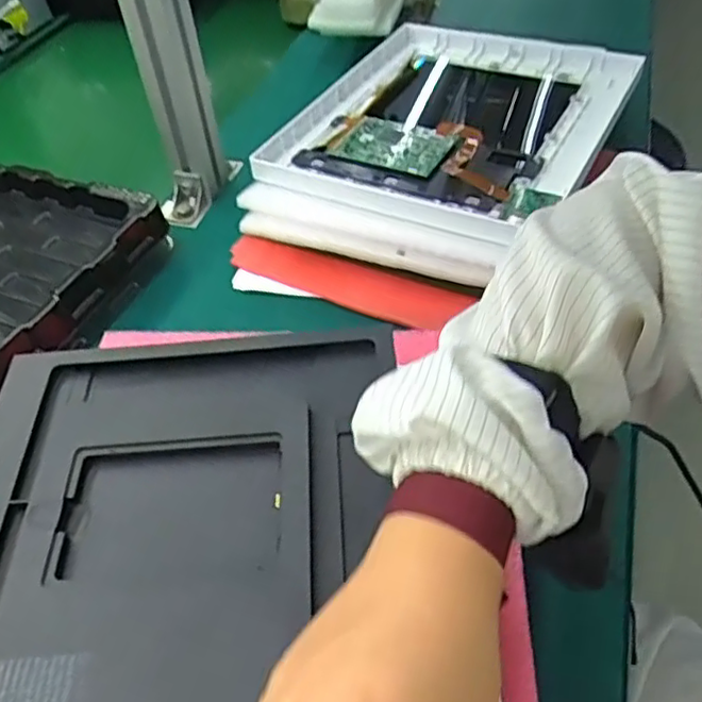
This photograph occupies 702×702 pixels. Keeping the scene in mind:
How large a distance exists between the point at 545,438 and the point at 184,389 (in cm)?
24.4

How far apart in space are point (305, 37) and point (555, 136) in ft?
1.695

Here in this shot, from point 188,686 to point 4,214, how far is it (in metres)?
0.489

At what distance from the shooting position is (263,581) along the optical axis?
13.47 inches

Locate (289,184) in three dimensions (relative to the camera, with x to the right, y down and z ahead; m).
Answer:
(-0.050, -0.136, 0.562)

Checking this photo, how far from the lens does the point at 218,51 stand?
1295mm

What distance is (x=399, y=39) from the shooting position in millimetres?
742

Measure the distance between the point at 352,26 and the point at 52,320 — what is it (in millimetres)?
522

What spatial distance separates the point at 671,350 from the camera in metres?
0.307

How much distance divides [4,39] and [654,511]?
3.189 feet

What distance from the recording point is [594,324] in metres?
0.275

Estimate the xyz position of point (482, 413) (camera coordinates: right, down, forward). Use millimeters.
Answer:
(48, 23, 253)

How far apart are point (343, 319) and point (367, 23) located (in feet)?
1.460

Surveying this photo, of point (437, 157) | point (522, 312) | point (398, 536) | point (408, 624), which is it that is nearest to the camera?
point (408, 624)

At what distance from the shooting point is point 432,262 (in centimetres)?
50.7

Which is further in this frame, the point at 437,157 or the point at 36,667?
the point at 437,157

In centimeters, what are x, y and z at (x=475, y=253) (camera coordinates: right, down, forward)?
(9.0, -7.0, 49.5)

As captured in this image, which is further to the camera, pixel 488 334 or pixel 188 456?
pixel 188 456

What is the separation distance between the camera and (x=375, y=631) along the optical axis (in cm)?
22.1

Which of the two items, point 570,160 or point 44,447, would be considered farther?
point 570,160

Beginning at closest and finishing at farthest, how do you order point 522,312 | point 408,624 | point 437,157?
point 408,624 < point 522,312 < point 437,157

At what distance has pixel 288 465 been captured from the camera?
38.3cm

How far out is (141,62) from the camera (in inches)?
22.73
